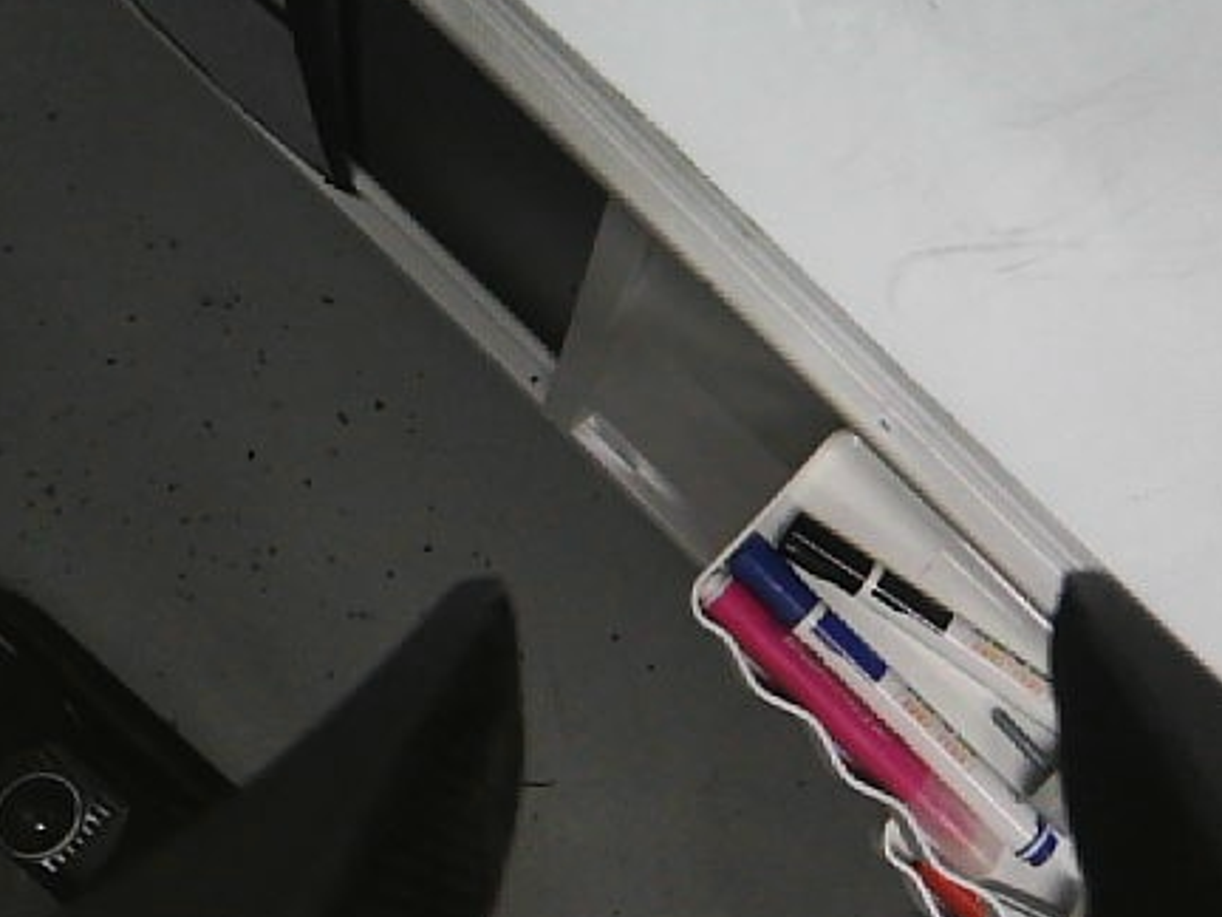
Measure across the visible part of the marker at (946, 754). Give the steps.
Actual size ≈ 15.6 cm
Opposite edges: (738, 546), (1068, 876)
Apparent size = √((1068 − 738)² + (876 − 546)²) = 467 px
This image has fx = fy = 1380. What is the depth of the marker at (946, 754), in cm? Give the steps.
Depth = focal length × actual size ÷ apparent size = 1380 × 15.6 ÷ 467 = 46.1 cm
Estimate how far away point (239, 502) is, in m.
1.074
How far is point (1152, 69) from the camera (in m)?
0.288
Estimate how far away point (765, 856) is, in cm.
109.0
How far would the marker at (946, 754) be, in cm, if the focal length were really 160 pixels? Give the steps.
Depth = focal length × actual size ÷ apparent size = 160 × 15.6 ÷ 467 = 5.3 cm
